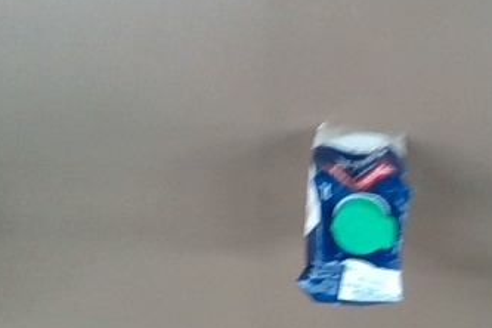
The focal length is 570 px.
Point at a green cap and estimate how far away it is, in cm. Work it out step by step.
Pixel: (362, 228)
Edge pixels: (331, 224), (396, 224)
Apparent size = 396 - 331 = 65 px
Physical size ≈ 3.7 cm
Distance from the camera = focal length · physical size / apparent size = 570 · 3.7 / 65 = 32.4 cm
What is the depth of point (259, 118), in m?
0.51
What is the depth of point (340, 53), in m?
0.49
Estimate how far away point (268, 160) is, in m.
0.52
